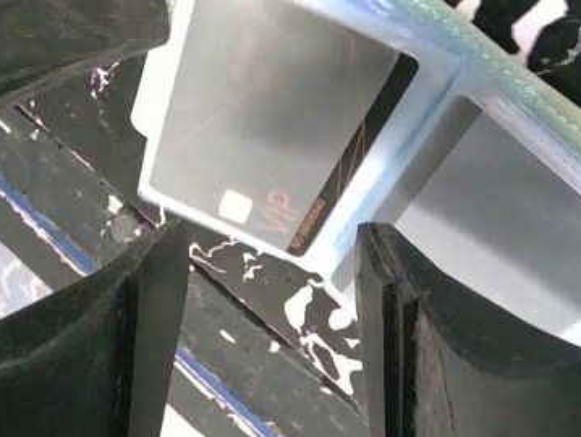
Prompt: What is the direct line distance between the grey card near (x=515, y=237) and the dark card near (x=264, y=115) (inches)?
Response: roughly 2.8 in

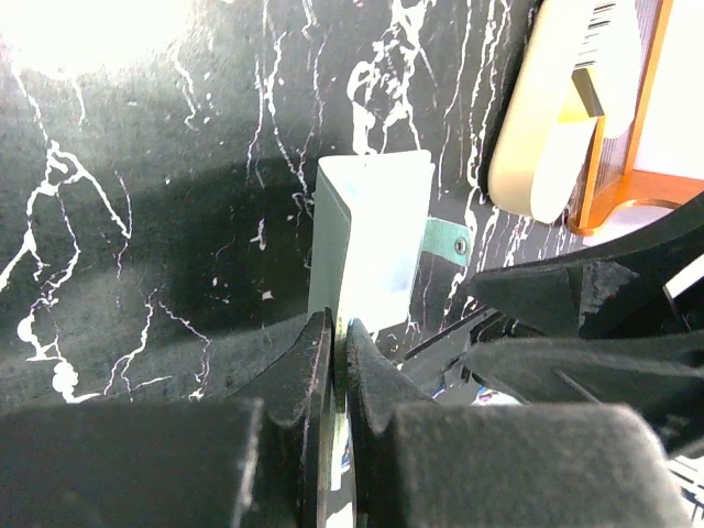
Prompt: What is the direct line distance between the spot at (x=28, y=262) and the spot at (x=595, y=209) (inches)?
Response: roughly 23.8 in

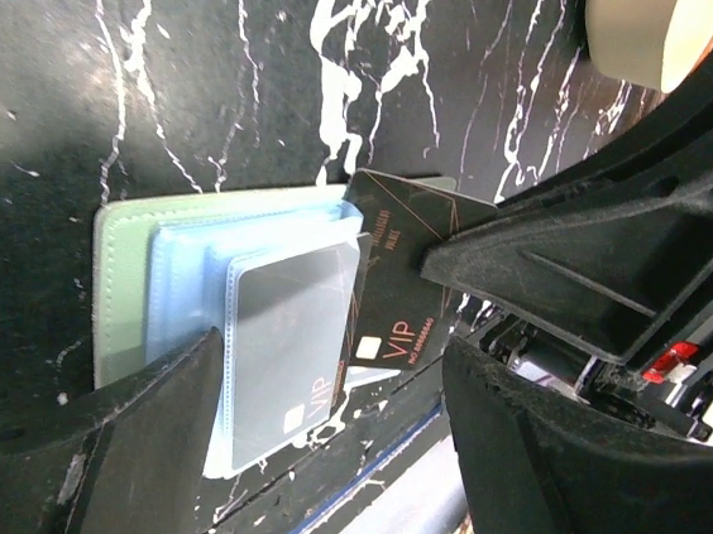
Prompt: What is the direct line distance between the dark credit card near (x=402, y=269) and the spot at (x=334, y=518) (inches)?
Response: roughly 8.6 in

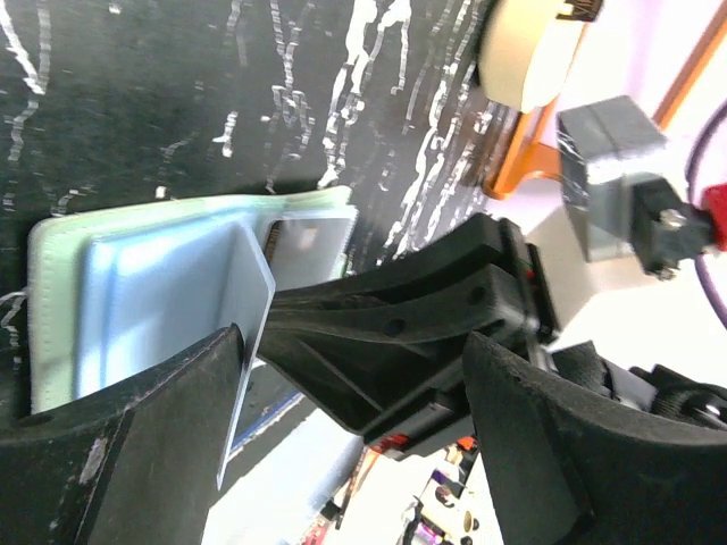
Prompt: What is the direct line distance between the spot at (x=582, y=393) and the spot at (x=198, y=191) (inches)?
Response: roughly 5.2 in

